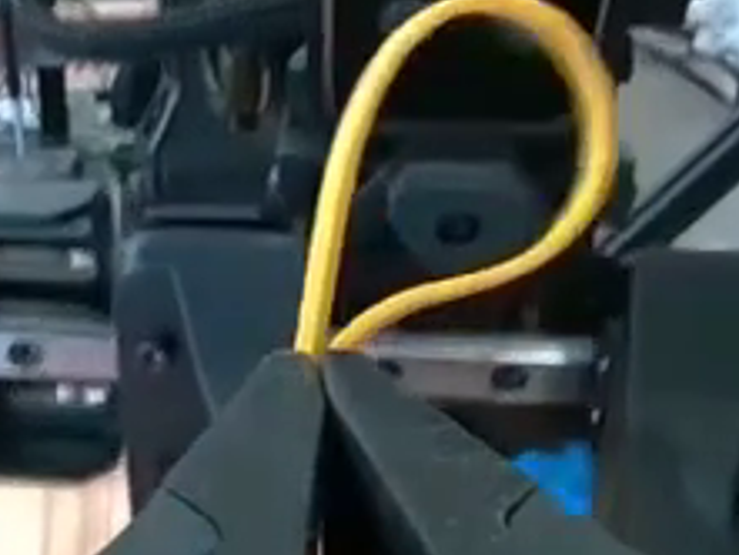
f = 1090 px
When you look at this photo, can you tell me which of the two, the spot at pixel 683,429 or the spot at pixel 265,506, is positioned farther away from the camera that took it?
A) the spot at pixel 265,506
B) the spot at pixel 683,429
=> B
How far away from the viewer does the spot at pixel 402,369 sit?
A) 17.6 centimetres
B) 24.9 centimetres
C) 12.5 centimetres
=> A
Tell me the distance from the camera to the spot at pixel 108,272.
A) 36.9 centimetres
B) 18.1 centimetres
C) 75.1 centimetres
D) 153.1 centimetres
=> B
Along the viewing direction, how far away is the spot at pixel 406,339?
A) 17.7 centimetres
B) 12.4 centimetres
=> A
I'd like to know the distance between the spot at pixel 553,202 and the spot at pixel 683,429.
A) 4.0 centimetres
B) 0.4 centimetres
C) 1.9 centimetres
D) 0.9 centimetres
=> A
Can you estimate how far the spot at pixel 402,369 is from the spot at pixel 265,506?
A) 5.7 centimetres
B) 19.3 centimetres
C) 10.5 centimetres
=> C
